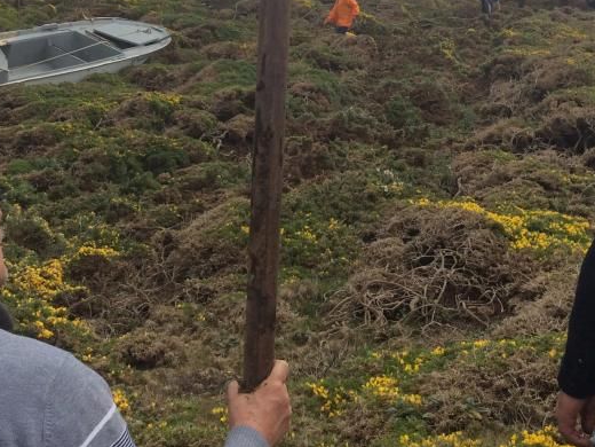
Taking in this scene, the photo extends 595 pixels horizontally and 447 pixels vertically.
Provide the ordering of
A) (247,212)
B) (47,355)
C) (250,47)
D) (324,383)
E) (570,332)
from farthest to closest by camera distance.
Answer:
(250,47), (247,212), (324,383), (570,332), (47,355)

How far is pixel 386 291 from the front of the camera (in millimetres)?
6931

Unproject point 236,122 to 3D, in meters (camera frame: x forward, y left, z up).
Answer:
(12.04, 1.01, 1.68)

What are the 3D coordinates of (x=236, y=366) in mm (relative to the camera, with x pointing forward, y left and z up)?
(6307, 514, -1186)

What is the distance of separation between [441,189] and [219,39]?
10.4 metres

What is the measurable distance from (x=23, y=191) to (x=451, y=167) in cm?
588

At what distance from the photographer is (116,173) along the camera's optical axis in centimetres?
1033

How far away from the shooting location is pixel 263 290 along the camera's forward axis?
2401 mm

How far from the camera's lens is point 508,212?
8258 mm

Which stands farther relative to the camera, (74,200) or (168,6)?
(168,6)

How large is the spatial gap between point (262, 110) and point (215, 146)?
30.8 feet

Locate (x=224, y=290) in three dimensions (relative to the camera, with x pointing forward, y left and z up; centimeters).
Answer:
(746, 73, -66)

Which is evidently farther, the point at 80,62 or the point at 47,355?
the point at 80,62

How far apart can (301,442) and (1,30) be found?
1707 centimetres

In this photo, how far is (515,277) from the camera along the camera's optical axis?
686 cm

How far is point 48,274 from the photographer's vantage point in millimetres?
7613

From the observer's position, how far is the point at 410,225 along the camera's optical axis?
799 centimetres

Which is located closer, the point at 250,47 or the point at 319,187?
the point at 319,187

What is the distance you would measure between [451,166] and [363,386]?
5714 mm

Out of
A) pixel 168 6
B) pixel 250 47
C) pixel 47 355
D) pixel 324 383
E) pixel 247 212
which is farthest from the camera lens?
pixel 168 6

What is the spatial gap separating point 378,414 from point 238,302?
94.6 inches

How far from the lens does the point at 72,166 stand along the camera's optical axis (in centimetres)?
1032

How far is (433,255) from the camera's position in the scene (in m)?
7.32
